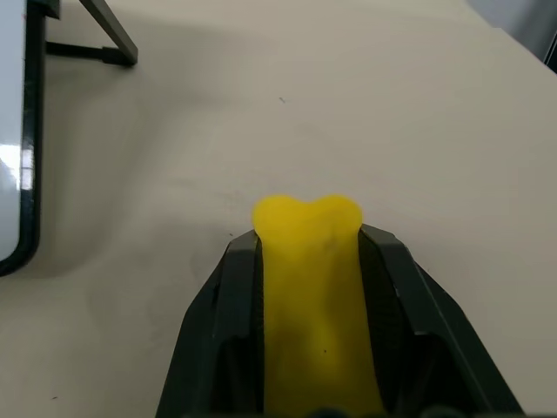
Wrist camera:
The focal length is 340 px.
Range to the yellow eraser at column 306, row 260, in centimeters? That's 9 centimeters.
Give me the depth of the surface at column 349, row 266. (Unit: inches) Depth: 4 inches.
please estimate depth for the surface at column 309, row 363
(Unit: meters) Its depth is about 0.08 meters.
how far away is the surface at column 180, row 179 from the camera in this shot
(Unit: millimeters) Its depth is about 120 millimeters.
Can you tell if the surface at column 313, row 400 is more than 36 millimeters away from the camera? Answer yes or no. Yes.
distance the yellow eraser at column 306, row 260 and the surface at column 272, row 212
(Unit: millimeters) Roughly 17 millimeters.
